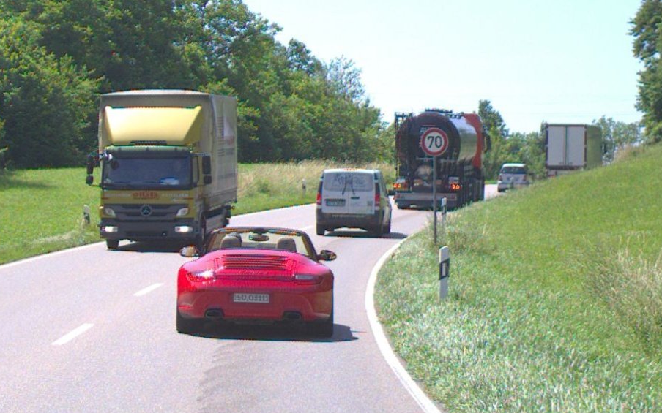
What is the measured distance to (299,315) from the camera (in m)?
27.9

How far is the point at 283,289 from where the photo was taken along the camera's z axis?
27.9m

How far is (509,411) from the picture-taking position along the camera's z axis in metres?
17.9

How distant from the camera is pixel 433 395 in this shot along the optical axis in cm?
2124

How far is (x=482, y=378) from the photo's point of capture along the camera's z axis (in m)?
21.0

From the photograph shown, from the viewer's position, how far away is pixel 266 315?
91.4 feet

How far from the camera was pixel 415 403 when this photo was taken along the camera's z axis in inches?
801
